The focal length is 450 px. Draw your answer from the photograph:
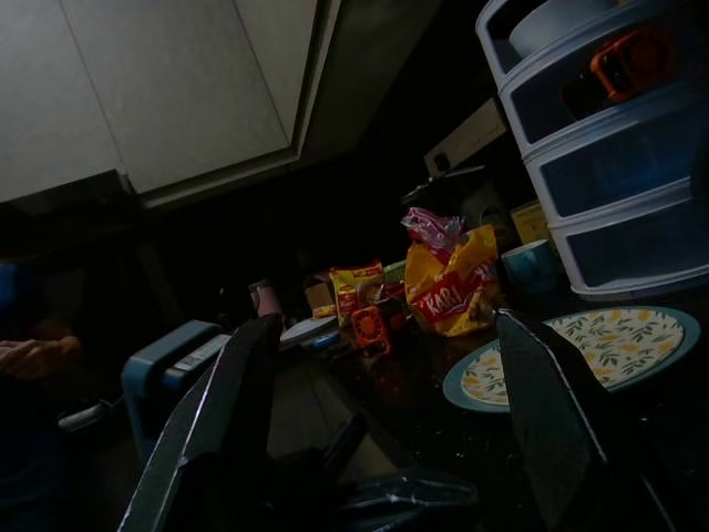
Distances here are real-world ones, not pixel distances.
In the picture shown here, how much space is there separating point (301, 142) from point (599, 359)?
123.8 cm

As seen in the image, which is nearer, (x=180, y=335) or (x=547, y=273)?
(x=180, y=335)

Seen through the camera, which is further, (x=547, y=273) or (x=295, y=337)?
(x=295, y=337)

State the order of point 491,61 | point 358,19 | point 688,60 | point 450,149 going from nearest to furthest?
point 688,60, point 491,61, point 358,19, point 450,149

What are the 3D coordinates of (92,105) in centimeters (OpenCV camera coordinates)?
(-82.0, -48.2, 140.2)

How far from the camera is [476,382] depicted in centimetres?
43.6

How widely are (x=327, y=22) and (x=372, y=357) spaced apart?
2.132 feet

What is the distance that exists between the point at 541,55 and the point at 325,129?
38.98 inches

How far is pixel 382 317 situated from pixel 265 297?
845mm

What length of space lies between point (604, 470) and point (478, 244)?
641mm

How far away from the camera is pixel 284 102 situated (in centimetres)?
143.9

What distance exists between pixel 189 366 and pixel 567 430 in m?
0.156

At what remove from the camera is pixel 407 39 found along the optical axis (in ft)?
3.617

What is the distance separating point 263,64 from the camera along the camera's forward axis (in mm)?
1533

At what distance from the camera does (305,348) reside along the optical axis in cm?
118.2

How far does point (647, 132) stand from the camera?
51.0 centimetres

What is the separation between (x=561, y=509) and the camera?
7.3cm

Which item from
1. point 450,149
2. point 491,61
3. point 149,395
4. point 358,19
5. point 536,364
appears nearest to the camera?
point 536,364

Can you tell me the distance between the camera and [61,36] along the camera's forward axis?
138.2 centimetres

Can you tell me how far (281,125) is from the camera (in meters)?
1.561

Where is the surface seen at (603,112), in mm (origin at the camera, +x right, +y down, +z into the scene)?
(285, -168, 511)

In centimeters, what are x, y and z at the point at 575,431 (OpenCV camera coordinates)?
(3.5, 2.7, 7.1)

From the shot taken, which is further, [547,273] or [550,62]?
[547,273]
